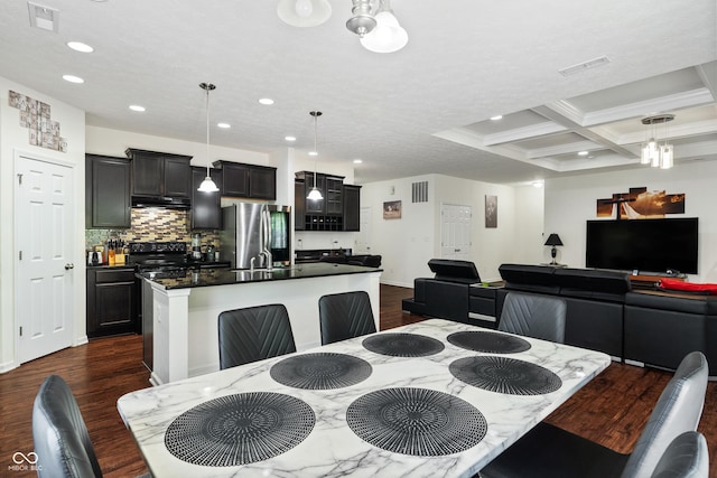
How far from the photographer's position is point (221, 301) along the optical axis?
342 cm

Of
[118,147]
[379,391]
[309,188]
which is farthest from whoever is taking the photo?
[309,188]

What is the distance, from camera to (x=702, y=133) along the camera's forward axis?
5.27 metres

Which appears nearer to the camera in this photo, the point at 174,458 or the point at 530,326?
the point at 174,458

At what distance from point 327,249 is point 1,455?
592 centimetres

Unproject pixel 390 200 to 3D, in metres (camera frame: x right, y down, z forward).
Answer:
(0.84, -1.00, 9.50)

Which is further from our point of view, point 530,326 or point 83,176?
point 83,176

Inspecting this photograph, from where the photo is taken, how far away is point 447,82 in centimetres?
346

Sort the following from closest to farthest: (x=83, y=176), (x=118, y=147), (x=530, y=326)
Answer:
(x=530, y=326), (x=83, y=176), (x=118, y=147)

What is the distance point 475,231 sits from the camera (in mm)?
9547

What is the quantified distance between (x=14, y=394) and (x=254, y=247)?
10.4ft

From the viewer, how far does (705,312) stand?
322 centimetres

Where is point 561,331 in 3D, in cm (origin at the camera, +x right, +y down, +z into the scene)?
(128, 59, 229)

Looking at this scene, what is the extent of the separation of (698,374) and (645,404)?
240cm

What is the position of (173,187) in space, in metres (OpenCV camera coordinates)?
(-2.77, -0.77, 5.40)

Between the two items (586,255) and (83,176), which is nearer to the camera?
(83,176)

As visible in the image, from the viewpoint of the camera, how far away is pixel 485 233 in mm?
9914

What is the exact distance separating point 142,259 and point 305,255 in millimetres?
2967

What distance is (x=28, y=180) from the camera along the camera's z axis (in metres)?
3.74

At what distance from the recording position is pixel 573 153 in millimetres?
6820

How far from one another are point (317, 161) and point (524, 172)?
4.72m

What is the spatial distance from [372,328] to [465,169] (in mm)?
6094

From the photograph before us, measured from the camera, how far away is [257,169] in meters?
6.25
